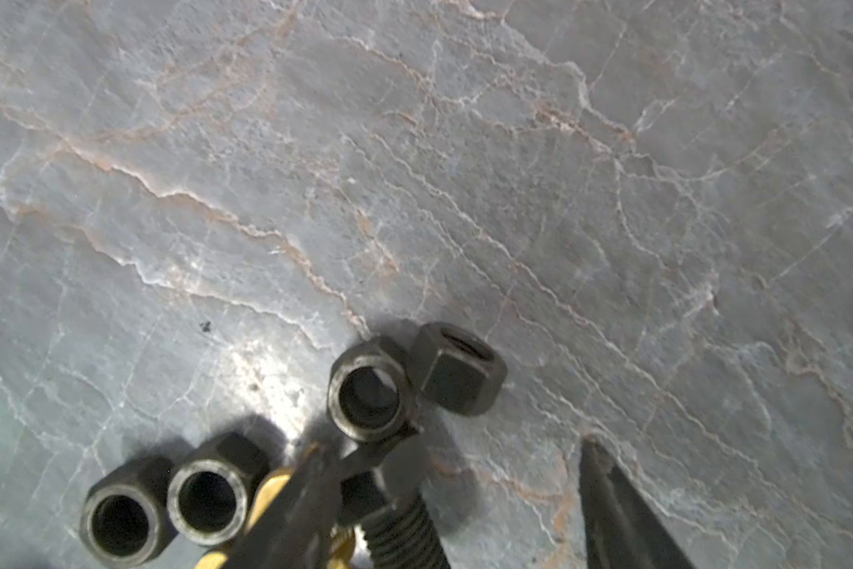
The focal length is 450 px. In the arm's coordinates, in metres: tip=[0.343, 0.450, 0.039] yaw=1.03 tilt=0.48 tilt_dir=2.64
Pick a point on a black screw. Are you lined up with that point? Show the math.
Black screw: pixel (415, 554)
Going straight down, the gripper lands at: (467, 430)
Offset right in the image: about -0.012 m
Offset up in the image: about -0.020 m
Image right, in the arm's axes = (cos(yaw), sin(yaw)) = (cos(1.03), sin(1.03)) = (0.515, 0.857)
Image up, in the arm's axes = (-sin(yaw), cos(yaw)) = (-0.857, 0.515)
Move = offset right * image right + offset up * image up = -0.012 * (0.515, 0.857) + (-0.020) * (-0.857, 0.515) = (0.011, -0.021) m
New position = tip + move = (0.343, 0.450) + (0.011, -0.021) = (0.354, 0.429) m
Length of the move = sqrt(0.011^2 + (-0.021)^2) = 0.024 m
Lined up (within 0.02 m)? 0.024 >= 0.02, so no
